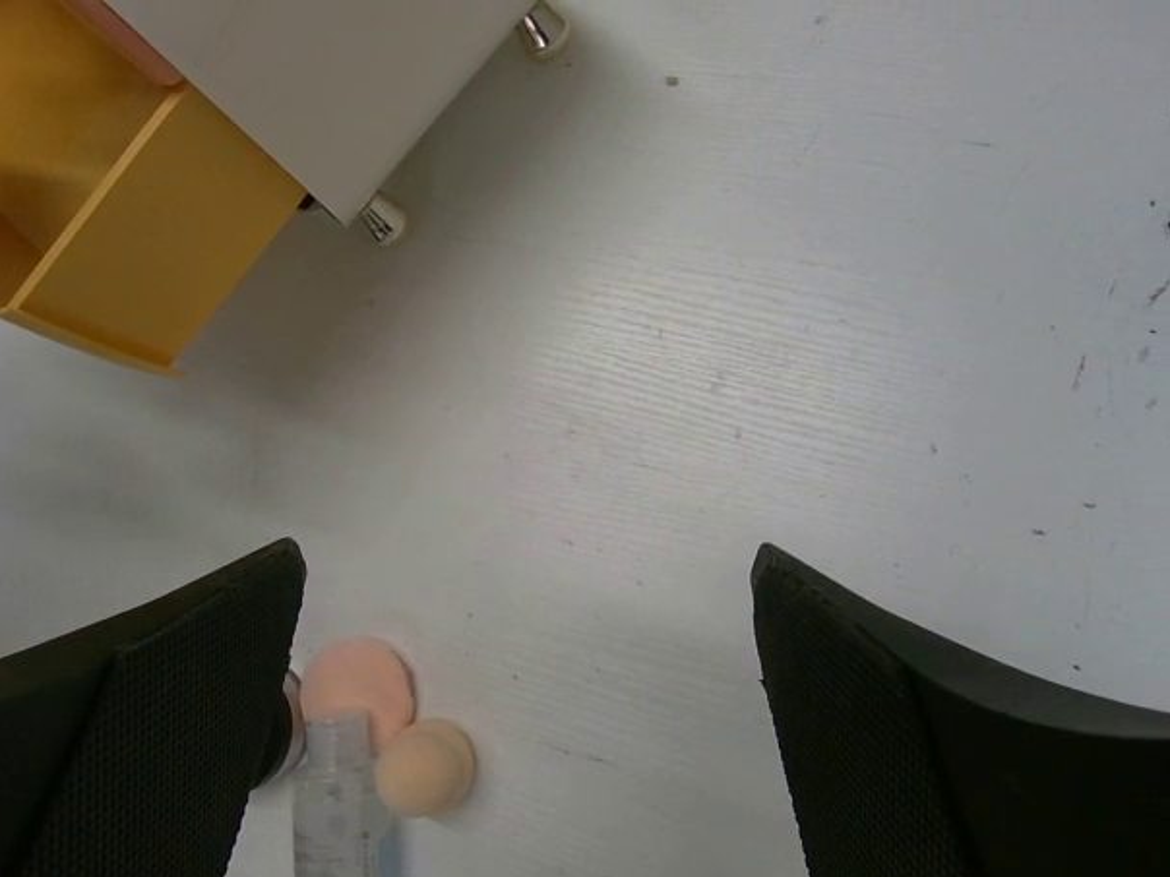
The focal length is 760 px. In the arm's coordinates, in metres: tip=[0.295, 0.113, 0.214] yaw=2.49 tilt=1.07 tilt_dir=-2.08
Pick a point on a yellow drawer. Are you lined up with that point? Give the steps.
Yellow drawer: at (105, 204)
Where the gripper would land if lowered vertically: (655, 586)
Error right in the picture ≈ -0.145 m
Error up in the picture ≈ 0.112 m
Picture right, in the arm's axes = (cos(yaw), sin(yaw)) = (cos(2.49), sin(2.49)) = (-0.795, 0.606)
Picture up, in the arm's axes = (-sin(yaw), cos(yaw)) = (-0.606, -0.795)
Move = error right * picture right + error up * picture up = -0.145 * (-0.795, 0.606) + 0.112 * (-0.606, -0.795) = (0.047, -0.177) m
New position = tip + move = (0.295, 0.113) + (0.047, -0.177) = (0.342, -0.064) m
Length of the move = sqrt(0.047^2 + (-0.177)^2) = 0.183 m
Lined up (within 0.02 m)? 0.183 >= 0.02, so no
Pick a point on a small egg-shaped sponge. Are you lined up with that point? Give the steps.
Small egg-shaped sponge: at (425, 769)
Where the gripper would land if lowered vertically: (655, 586)
Error right in the picture ≈ -0.091 m
Error up in the picture ≈ -0.077 m
Picture right, in the arm's axes = (cos(yaw), sin(yaw)) = (cos(2.49), sin(2.49)) = (-0.795, 0.606)
Picture up, in the arm's axes = (-sin(yaw), cos(yaw)) = (-0.606, -0.795)
Move = error right * picture right + error up * picture up = -0.091 * (-0.795, 0.606) + (-0.077) * (-0.606, -0.795) = (0.119, 0.006) m
New position = tip + move = (0.295, 0.113) + (0.119, 0.006) = (0.414, 0.119) m
Length of the move = sqrt(0.119^2 + 0.006^2) = 0.119 m
Lined up (within 0.02 m)? 0.119 >= 0.02, so no
